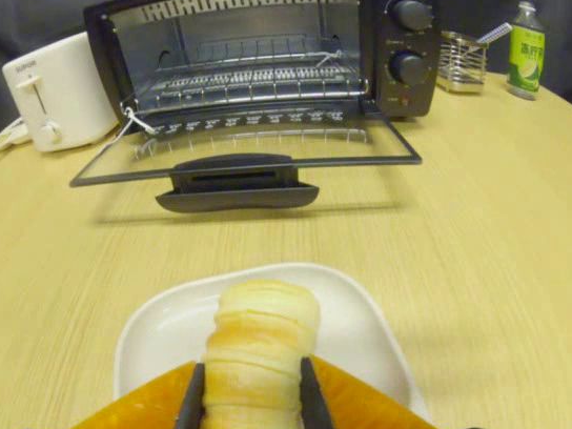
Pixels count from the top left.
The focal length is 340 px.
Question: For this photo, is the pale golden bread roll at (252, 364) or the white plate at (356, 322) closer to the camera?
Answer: pale golden bread roll

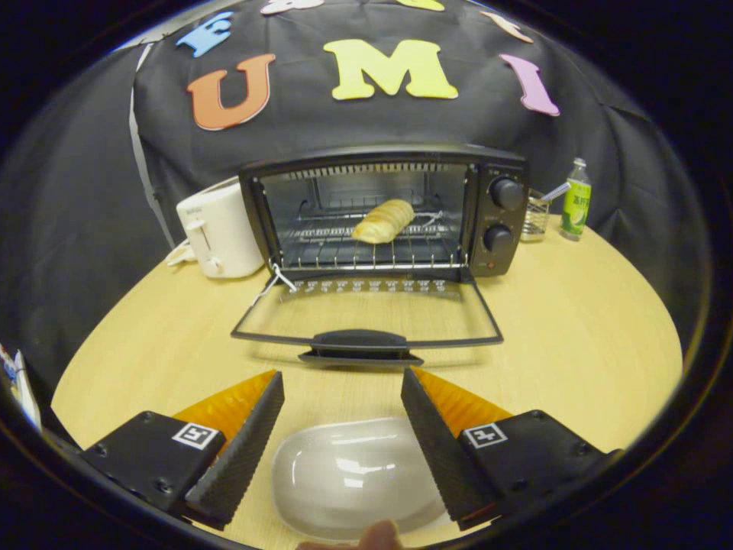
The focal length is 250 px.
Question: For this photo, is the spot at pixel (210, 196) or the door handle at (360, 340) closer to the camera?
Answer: door handle at (360, 340)

